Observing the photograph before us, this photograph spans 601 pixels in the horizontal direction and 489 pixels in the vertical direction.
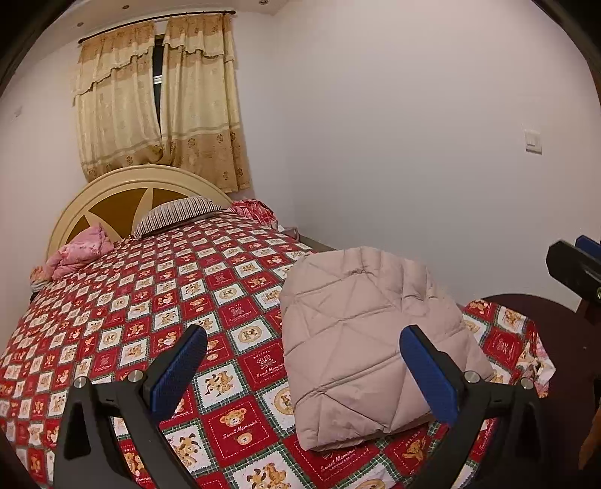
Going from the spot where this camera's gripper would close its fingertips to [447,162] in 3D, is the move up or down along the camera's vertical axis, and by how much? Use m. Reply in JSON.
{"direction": "up", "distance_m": 0.517}

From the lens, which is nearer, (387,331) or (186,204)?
(387,331)

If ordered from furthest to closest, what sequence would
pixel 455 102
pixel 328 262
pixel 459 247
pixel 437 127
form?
pixel 459 247 → pixel 437 127 → pixel 455 102 → pixel 328 262

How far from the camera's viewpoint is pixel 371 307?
29.4 centimetres

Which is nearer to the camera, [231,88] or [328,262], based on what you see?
[328,262]

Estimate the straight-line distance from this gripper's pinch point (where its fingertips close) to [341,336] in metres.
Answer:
0.16

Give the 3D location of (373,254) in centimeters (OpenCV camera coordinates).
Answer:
(12.0, -0.7, 37.7)

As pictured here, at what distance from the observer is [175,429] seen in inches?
9.32

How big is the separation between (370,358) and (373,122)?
139.2 cm

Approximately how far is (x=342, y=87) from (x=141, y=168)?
1579mm

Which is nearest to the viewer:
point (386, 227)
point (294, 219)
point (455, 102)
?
point (455, 102)

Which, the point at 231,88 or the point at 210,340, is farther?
the point at 231,88

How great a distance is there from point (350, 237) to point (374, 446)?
5.376 ft

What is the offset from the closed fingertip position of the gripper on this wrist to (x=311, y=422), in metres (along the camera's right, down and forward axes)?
(0.011, 0.150, 0.083)

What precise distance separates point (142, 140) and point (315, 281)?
1840mm

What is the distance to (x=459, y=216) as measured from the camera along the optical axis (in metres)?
0.98

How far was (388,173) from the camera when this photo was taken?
127.0 centimetres

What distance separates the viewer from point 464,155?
2.710ft

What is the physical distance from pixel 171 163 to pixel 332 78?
1382 mm

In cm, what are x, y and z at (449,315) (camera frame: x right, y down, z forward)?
(19.1, 7.3, 24.8)

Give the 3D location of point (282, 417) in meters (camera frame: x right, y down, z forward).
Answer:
(-0.028, 0.225, 0.271)

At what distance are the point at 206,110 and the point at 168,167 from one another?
1.862 ft

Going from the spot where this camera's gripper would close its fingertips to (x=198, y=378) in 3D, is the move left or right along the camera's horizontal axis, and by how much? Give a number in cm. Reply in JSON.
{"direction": "left", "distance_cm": 18.2}

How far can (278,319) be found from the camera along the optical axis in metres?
0.48

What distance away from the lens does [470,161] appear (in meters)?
0.81

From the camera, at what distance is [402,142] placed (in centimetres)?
109.4

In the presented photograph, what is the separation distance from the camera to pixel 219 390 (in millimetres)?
315
